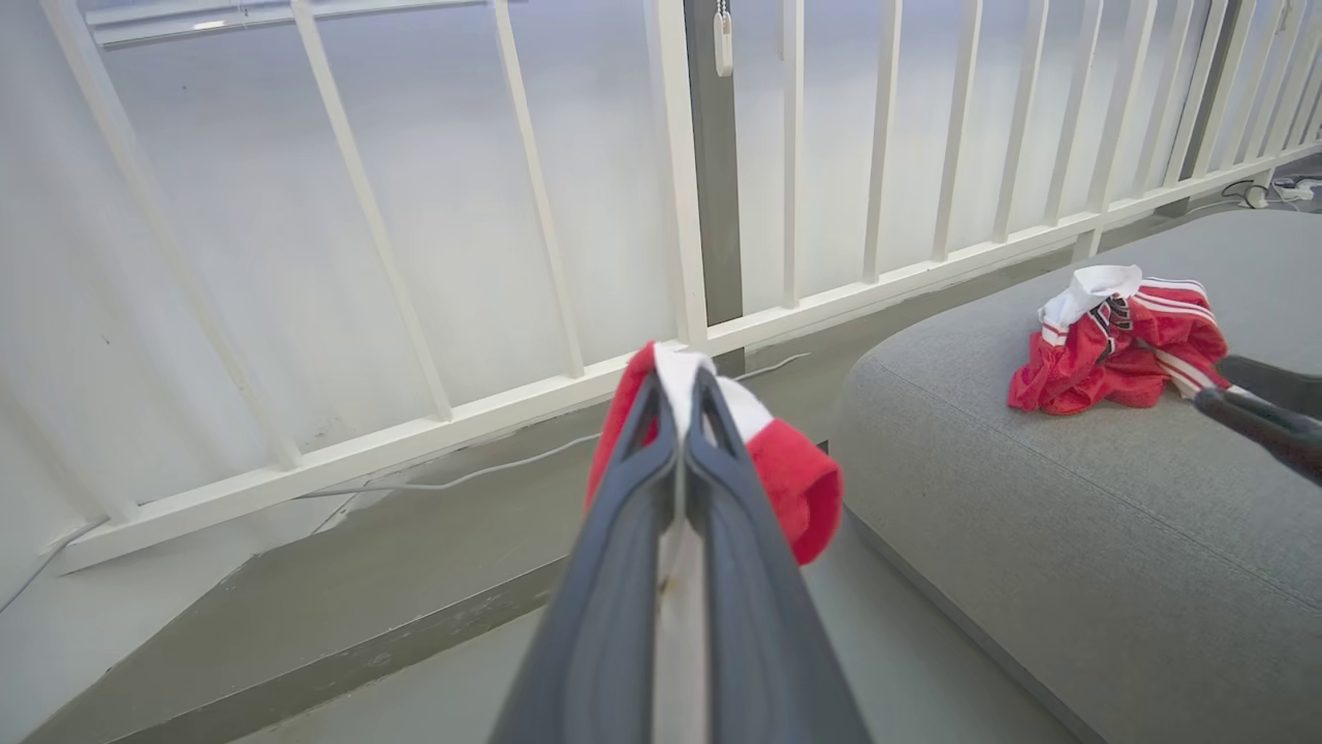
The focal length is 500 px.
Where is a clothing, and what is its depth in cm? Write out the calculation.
Location: (1127, 337)
Edges: (1108, 266), (1120, 402)
Size in pixels = √((1120 − 1108)² + (402 − 266)²) = 137 px
Actual size ≈ 12.5 cm
Distance from the camera = focal length × actual size ÷ size in pixels = 500 × 12.5 ÷ 137 = 45.6 cm
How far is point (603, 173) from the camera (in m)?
0.91
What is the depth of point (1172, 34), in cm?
111.6
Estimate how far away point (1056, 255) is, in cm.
121.5
